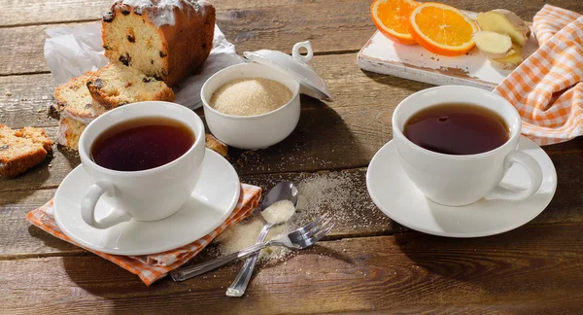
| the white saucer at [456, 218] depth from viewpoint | 76.2 centimetres |
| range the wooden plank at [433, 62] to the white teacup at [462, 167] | 28.4 centimetres |
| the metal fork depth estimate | 77.3 centimetres |
